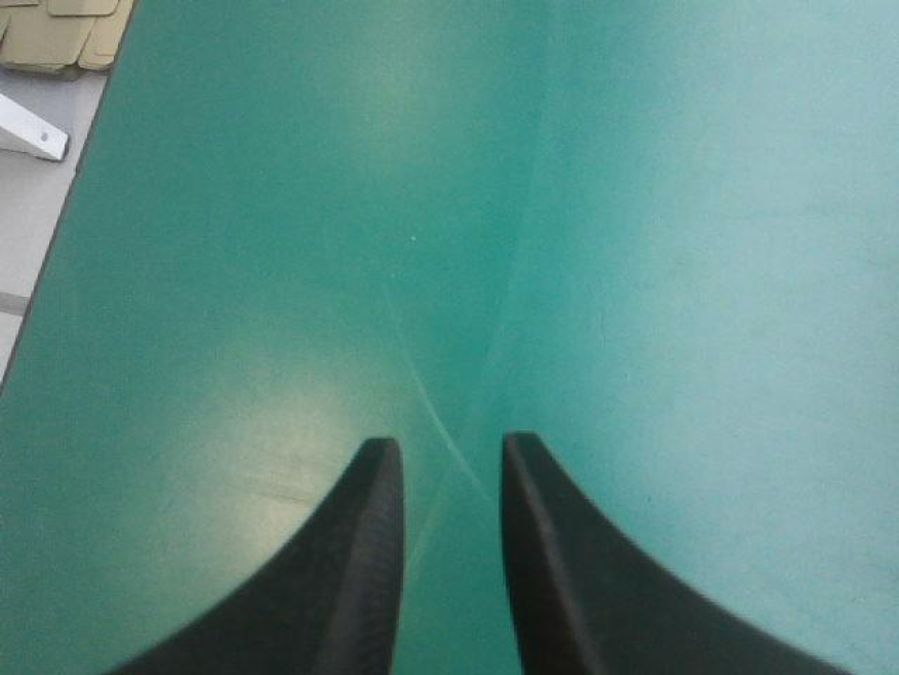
Relative to the jaws, the side-to-side position of the teal-green cover at pixel (632, 211) is 0.065m to the right.
From where the picture was taken, the teal-green cover at pixel (632, 211) is about 0.240m away.
